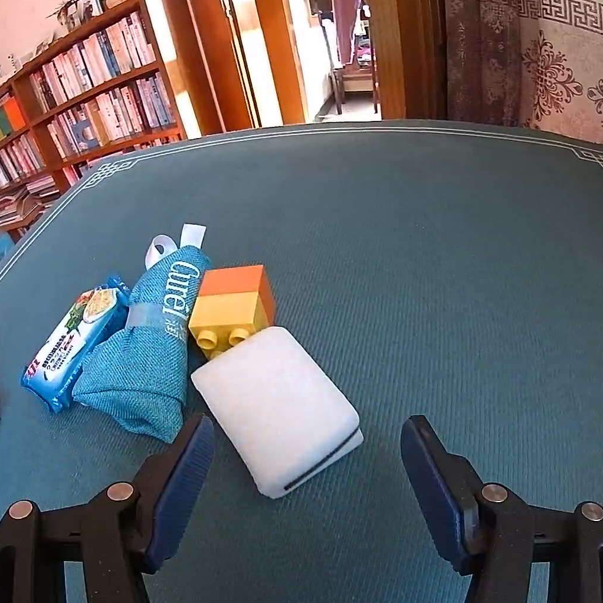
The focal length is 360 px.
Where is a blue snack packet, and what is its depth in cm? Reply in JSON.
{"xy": [96, 315], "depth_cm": 19.3}
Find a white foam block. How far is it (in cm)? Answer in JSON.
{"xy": [276, 405], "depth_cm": 13.0}
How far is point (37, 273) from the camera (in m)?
0.289
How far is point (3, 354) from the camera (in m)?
0.220
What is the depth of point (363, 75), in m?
2.498
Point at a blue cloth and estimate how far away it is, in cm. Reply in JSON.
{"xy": [132, 376], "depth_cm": 13.8}
